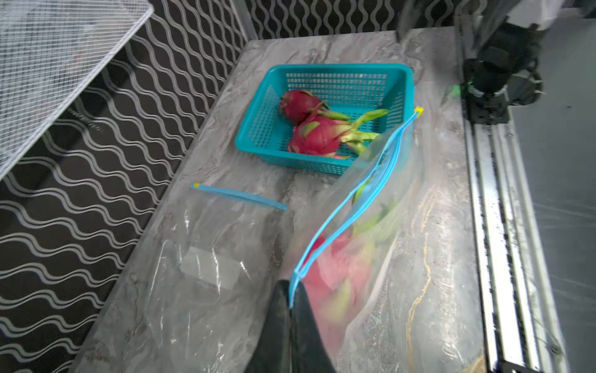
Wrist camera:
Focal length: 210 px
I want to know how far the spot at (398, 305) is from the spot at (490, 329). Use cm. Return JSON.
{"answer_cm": 12.7}
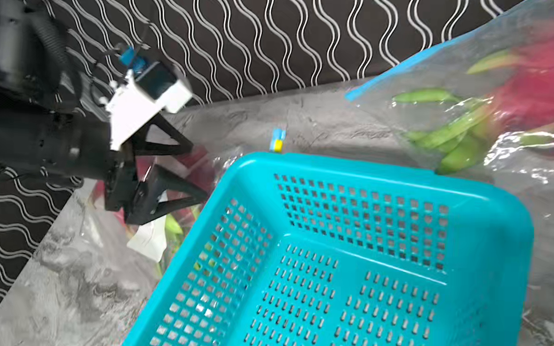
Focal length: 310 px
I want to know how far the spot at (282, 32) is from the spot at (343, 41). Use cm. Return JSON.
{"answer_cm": 10.1}
